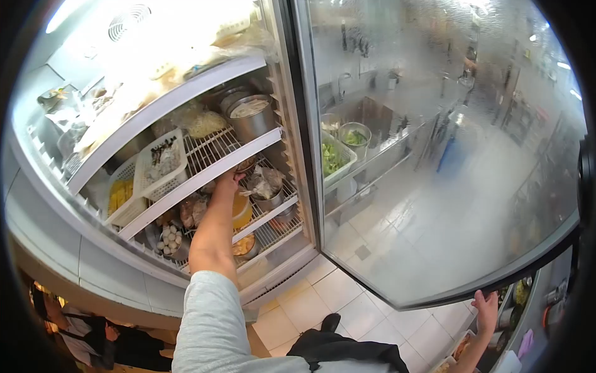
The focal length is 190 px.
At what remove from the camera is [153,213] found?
14.76 inches

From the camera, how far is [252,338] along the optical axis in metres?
1.081

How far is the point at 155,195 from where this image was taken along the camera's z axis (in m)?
0.358

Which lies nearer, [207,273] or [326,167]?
[207,273]

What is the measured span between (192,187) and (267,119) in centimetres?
24.7

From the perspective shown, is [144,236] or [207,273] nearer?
[207,273]

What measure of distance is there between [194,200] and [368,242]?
1.377m

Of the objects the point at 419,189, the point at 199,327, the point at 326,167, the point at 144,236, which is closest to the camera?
the point at 199,327

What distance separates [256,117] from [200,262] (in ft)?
1.132

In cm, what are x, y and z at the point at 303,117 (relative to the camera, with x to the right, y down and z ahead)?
(1.2, -15.7, 42.1)

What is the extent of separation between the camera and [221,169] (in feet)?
1.397

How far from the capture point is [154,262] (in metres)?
0.466

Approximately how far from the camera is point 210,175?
0.414 meters

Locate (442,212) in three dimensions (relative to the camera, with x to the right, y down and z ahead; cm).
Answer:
(155.5, 29.1, 163.8)

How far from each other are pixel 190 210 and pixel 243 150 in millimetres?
305

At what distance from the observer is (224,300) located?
0.773 ft

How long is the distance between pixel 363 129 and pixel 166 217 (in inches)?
40.41

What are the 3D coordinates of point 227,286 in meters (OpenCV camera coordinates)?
(-0.113, 0.161, 0.265)

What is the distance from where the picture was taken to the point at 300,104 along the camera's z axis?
0.397m

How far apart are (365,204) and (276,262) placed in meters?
0.916

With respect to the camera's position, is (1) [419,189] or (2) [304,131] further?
(1) [419,189]

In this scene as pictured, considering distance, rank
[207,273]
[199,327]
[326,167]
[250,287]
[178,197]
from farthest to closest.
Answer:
[250,287]
[326,167]
[178,197]
[207,273]
[199,327]

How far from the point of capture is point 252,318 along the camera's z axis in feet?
4.374
